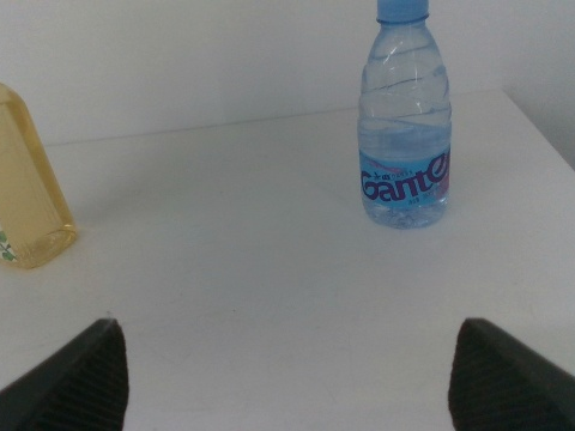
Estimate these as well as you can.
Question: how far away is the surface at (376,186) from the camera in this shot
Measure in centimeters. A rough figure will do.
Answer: 40 centimeters

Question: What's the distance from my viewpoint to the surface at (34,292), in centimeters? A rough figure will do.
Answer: 40 centimeters

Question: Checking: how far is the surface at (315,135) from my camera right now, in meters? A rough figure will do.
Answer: 0.58 meters

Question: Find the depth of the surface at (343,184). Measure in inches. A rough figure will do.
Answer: 19 inches

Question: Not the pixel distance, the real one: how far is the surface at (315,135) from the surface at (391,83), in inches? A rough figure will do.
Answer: 9 inches

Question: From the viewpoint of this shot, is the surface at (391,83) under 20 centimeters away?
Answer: no

